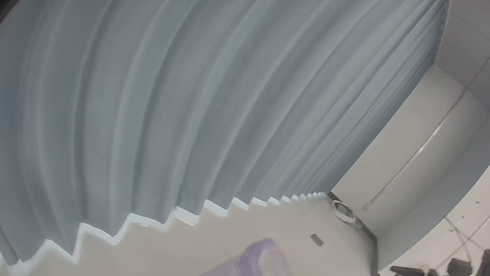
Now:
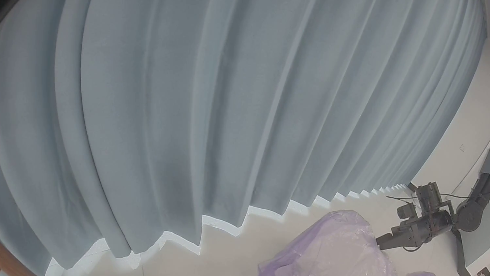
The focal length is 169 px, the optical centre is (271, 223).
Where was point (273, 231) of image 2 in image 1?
[152, 240]
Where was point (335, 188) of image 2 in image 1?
[230, 195]
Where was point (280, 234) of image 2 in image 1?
[159, 243]
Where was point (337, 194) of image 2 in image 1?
[236, 201]
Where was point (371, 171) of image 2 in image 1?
[276, 179]
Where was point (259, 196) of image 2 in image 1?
[138, 204]
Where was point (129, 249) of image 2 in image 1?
[16, 257]
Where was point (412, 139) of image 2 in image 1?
[326, 150]
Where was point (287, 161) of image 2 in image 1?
[158, 169]
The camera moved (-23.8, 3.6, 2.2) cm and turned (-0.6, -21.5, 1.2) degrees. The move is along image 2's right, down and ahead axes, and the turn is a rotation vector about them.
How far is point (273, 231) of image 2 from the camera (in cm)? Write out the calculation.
In image 1: (152, 240)
Lens distortion: too large to triangulate
Estimated depth ≈ 71.7 cm
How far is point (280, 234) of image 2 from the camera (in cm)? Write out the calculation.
In image 1: (159, 243)
Lens distortion: too large to triangulate
Estimated depth ≈ 71.8 cm
